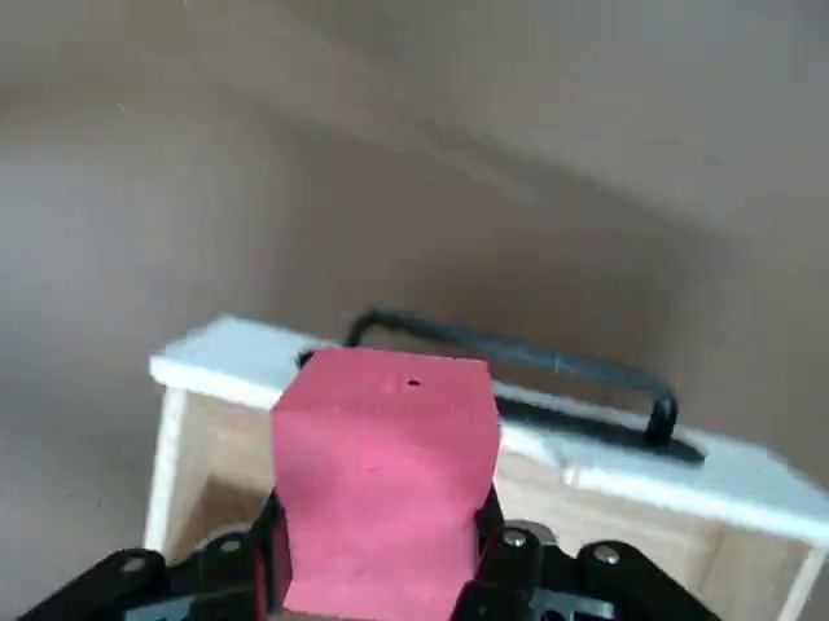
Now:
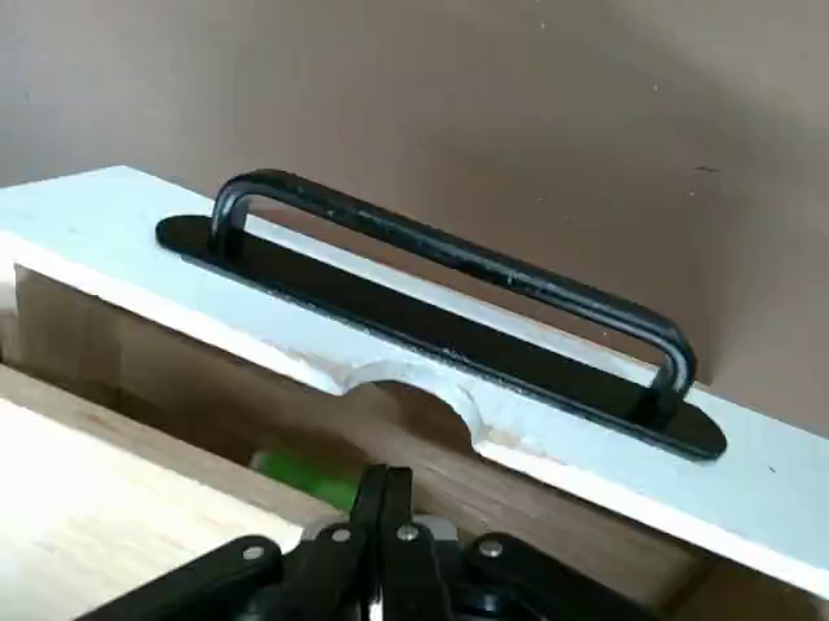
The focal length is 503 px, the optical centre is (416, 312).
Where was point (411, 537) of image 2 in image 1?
on the gripper
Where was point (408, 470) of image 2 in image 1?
on the gripper
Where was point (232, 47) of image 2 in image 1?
hidden
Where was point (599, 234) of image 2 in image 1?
hidden
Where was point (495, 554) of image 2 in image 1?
on the gripper
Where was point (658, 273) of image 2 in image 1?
hidden
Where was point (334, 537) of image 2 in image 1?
on the gripper
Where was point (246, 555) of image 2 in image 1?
on the gripper
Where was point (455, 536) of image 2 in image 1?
on the gripper
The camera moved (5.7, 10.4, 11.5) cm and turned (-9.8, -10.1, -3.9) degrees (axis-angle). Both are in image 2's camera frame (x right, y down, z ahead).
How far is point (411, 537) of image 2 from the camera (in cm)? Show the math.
In image 1: it moves with the camera, so can't triangulate
Estimated depth ≈ 10.6 cm
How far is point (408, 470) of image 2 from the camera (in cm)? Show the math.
In image 1: it moves with the camera, so can't triangulate
Estimated depth ≈ 14.5 cm
